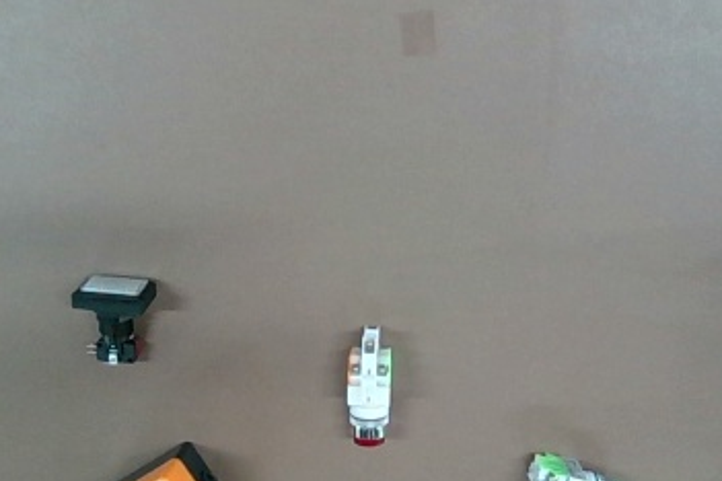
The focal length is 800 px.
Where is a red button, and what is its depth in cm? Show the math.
Pixel: (371, 387)
Opposite edges: (369, 327), (369, 445)
Apparent size = 445 - 327 = 118 px
Physical size ≈ 8.4 cm
Depth = focal length · physical size / apparent size = 800 · 8.4 / 118 = 56.9 cm
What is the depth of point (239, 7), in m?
0.543
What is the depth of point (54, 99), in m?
0.554
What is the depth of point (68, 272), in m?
0.575
